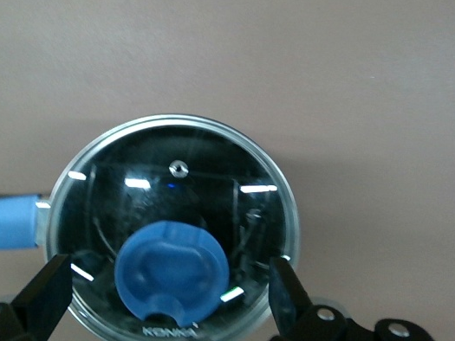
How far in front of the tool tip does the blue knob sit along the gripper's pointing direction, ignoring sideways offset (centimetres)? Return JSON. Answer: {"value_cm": 1.5}
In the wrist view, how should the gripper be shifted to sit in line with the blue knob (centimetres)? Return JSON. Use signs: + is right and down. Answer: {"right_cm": -0.2, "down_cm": 1.2}
